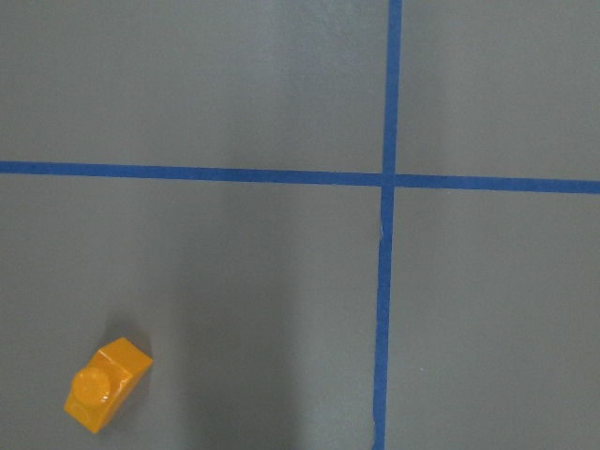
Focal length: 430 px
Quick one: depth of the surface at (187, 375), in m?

about 0.339 m

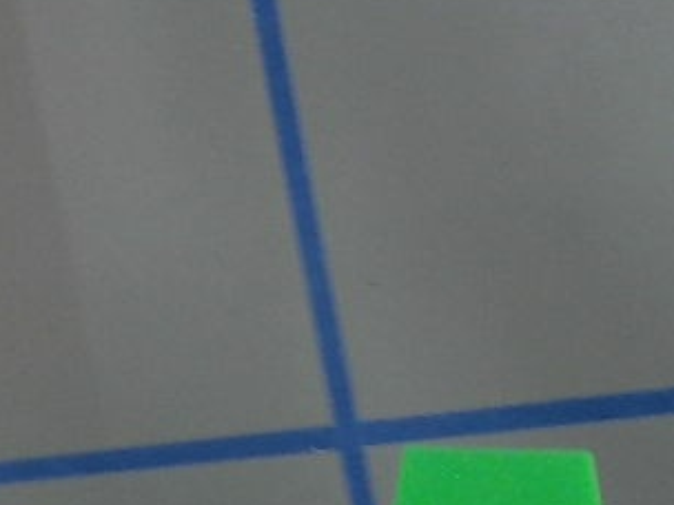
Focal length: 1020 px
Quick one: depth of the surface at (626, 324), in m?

about 0.368 m

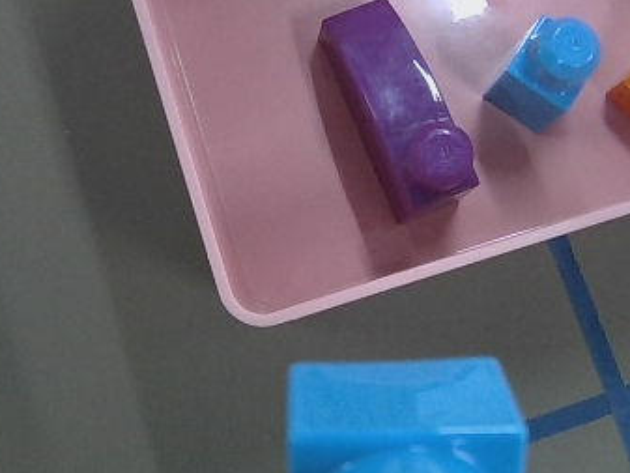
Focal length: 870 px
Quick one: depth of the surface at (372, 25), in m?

about 0.377 m

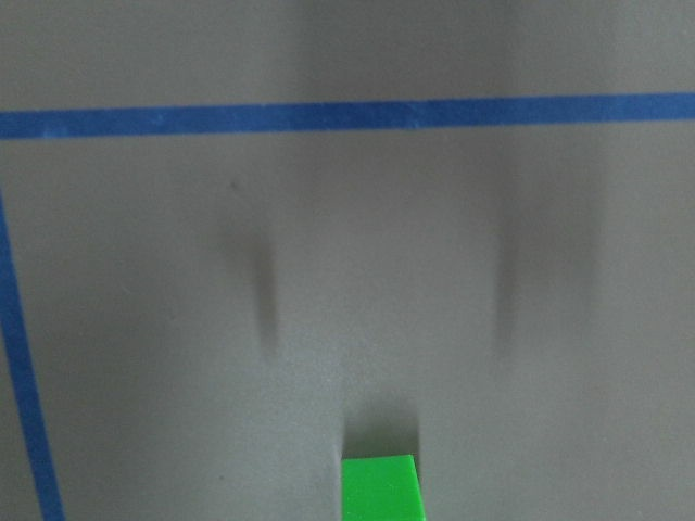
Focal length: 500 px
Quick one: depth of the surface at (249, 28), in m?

about 0.179 m

